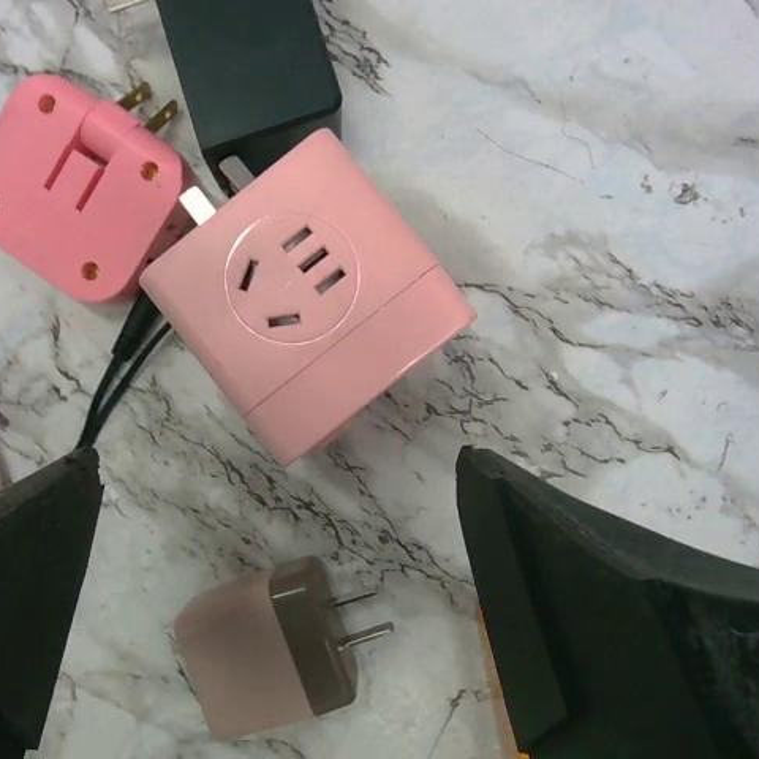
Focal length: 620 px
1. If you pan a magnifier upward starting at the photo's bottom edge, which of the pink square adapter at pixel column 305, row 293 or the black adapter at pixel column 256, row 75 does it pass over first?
The pink square adapter
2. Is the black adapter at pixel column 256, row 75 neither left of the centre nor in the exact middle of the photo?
No
